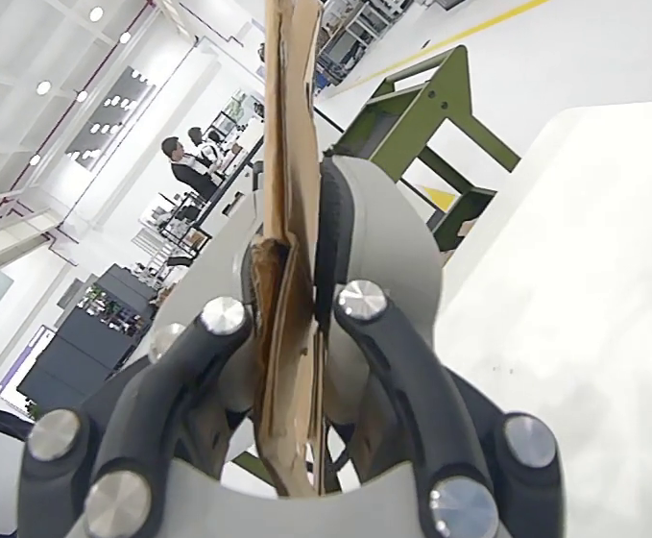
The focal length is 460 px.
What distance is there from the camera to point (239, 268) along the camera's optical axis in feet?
0.34

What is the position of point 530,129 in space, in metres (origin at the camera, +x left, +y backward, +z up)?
(-0.905, -2.027, 0.622)

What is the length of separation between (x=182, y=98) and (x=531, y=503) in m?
6.76

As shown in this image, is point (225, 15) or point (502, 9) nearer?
point (502, 9)

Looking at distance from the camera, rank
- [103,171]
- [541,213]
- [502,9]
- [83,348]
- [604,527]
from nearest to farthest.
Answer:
[604,527] < [541,213] < [502,9] < [83,348] < [103,171]

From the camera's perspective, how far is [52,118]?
5.67 metres

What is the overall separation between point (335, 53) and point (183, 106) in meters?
2.22

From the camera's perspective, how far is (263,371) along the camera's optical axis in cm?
10.2

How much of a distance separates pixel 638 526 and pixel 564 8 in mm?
2882

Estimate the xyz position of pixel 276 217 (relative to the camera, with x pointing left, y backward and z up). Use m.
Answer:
(0.012, -0.100, 0.011)

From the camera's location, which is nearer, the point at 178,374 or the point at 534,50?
the point at 178,374

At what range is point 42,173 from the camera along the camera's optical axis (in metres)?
5.73

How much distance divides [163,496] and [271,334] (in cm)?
4.1

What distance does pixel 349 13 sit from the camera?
5.55 m

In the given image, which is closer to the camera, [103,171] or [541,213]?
[541,213]

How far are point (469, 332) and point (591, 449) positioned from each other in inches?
8.33

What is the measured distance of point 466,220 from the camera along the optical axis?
1.06 meters

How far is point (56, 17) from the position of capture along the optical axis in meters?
4.75

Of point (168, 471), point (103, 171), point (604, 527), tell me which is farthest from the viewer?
point (103, 171)

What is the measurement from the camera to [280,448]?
10.6 cm

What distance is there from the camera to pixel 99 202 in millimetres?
5919

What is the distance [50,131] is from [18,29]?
1.59 metres

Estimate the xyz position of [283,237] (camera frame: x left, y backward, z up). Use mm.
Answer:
(11, -102, 7)
